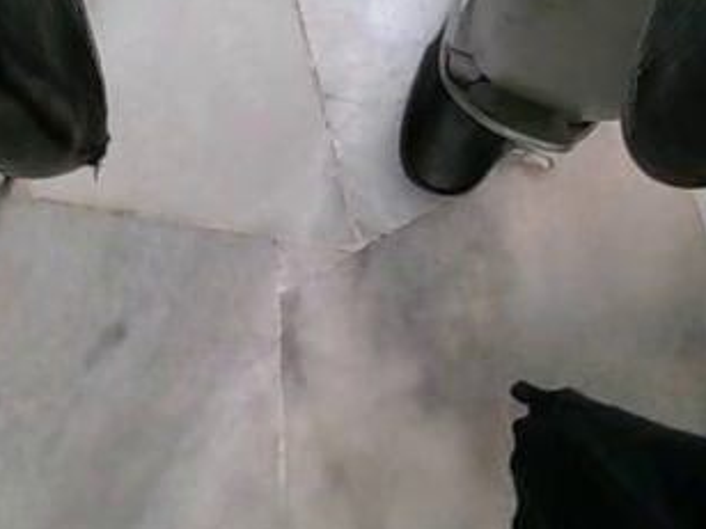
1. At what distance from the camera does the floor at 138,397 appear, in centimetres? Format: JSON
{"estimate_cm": 60.0}
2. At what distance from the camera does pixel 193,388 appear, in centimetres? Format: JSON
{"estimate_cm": 59.9}
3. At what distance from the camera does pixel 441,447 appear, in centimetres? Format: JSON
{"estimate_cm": 59.6}
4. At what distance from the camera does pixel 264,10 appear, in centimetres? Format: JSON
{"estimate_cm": 58.9}
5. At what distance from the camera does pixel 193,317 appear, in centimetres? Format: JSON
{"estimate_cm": 59.7}
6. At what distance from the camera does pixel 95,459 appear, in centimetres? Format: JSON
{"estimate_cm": 60.1}
